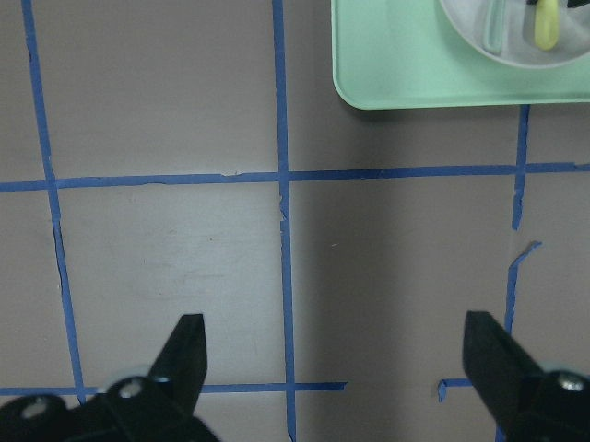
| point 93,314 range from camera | 0.470 meters |
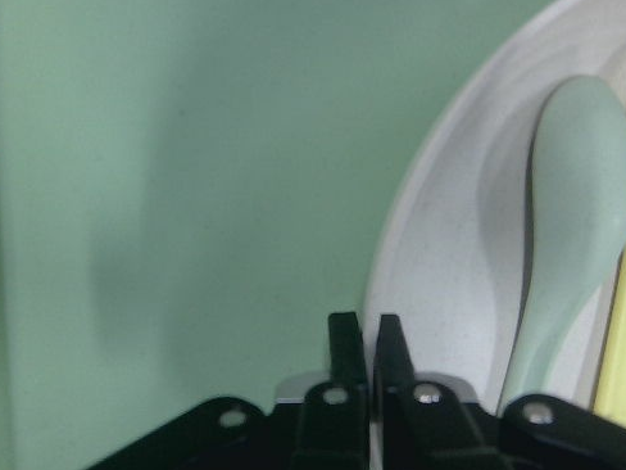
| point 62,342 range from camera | 0.161 meters |
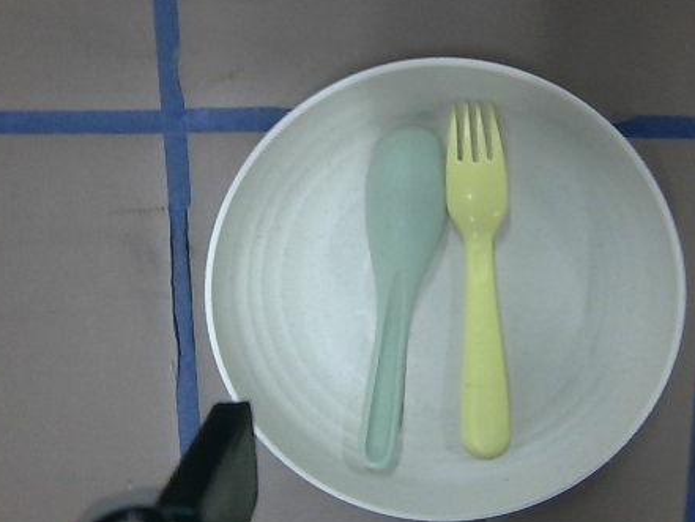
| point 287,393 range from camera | 0.343 meters |
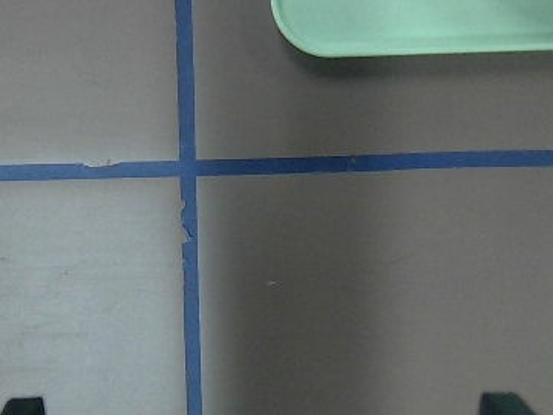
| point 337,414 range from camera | 0.471 meters |
